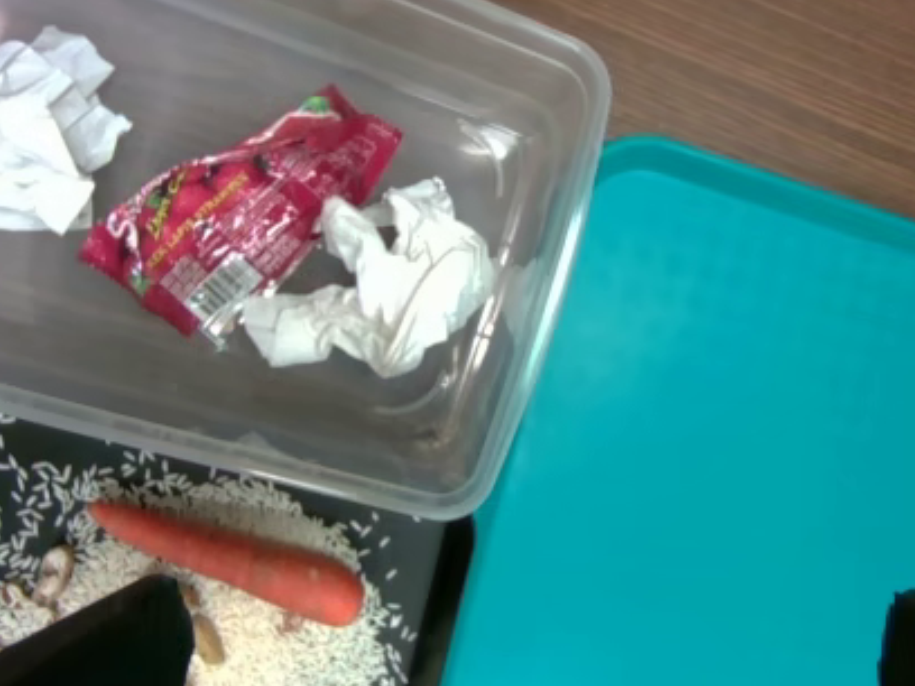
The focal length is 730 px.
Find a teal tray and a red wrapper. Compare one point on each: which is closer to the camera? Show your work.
Teal tray: at (768, 458), depth ≈ 40.1 cm
Red wrapper: at (209, 236), depth ≈ 32.2 cm
Depths: 32.2 < 40.1
Answer: red wrapper
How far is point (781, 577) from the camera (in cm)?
40.7
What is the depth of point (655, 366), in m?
0.387
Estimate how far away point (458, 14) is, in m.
0.262
